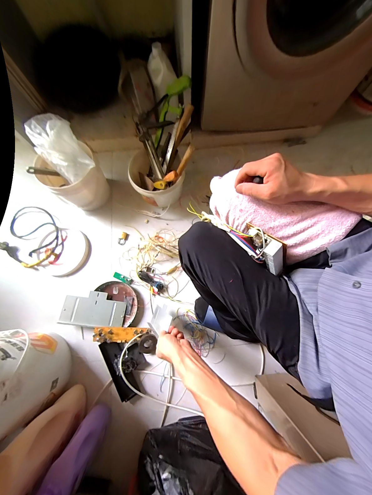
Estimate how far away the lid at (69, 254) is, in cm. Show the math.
Endpoints: (39, 246), (91, 246)
Actual size ≈ 22.5 cm
Size in pixels = 91 - 39 = 52 px
Focal length ≈ 180 px
Distance from the camera = focal length · actual size / size in pixels = 180 · 22.5 / 52 = 77.9 cm
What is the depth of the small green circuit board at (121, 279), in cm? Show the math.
Endpoints: (113, 274), (132, 282)
Actual size ≈ 8.8 cm
Size in pixels = √((132 - 113)² + (282 - 274)²) = 21 px
Distance from the camera = focal length · actual size / size in pixels = 180 · 8.8 / 21 = 75.4 cm
